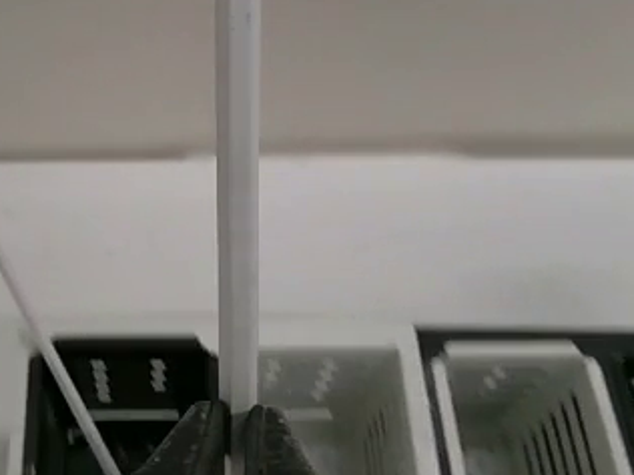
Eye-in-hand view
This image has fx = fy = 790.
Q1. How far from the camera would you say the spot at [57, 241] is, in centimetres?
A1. Around 53.1 cm.

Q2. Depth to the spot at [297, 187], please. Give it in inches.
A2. Roughly 23.4 in from the viewpoint.

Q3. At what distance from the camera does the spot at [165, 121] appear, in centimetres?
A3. I'd say 56.7 cm.

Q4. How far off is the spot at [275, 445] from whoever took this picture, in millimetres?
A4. It's roughly 113 mm from the lens.

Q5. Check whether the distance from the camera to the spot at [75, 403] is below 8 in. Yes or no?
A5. No

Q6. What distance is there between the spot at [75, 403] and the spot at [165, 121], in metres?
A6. Estimated: 0.268 m.

